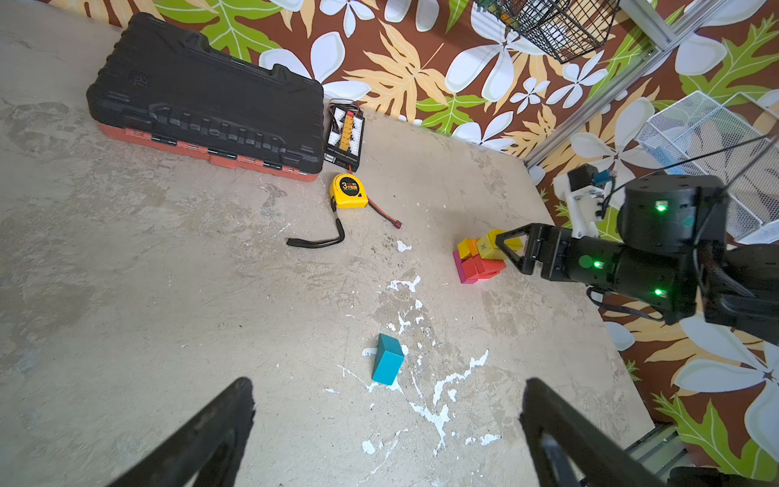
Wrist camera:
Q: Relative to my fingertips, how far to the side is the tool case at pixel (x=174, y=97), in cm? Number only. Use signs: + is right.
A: -26.1
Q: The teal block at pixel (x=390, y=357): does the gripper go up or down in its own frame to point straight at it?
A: down
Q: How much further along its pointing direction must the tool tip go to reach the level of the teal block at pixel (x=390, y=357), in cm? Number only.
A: 18.8
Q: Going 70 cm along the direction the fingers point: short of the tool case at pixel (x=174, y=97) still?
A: no
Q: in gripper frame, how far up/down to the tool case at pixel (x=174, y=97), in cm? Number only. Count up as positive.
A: 8.4
